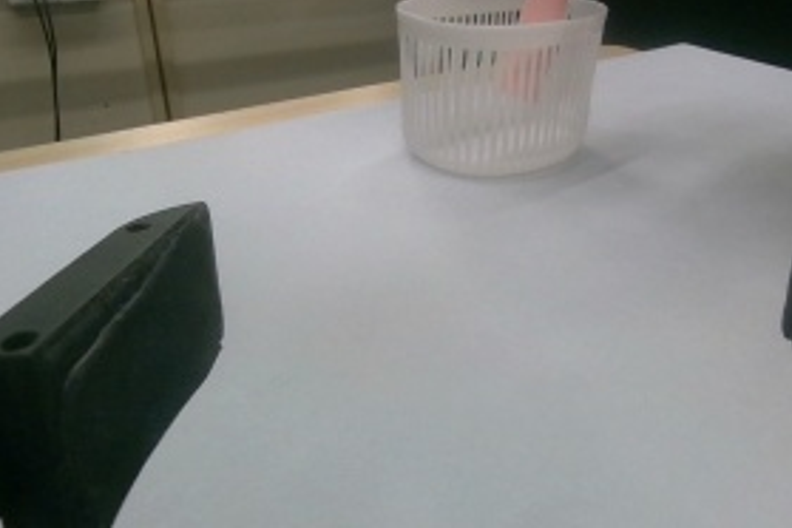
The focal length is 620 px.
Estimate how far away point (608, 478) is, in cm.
19.2
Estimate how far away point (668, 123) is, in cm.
46.9
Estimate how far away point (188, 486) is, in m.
0.185
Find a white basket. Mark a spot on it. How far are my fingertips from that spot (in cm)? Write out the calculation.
Where the fingertips would meet: at (493, 228), depth ≈ 11.4 cm
White basket: at (495, 72), depth ≈ 33.8 cm
Forward = object depth - fingertip depth = 33.8 - 11.4 = 22.4 cm
Right of the fingertips ≈ 2.0 cm
Down from the fingertips ≈ -7.0 cm
Distance = √(forward² + right² + down²) = √(22.4² + 2.0² + (-7.0)²) = 23.6 cm
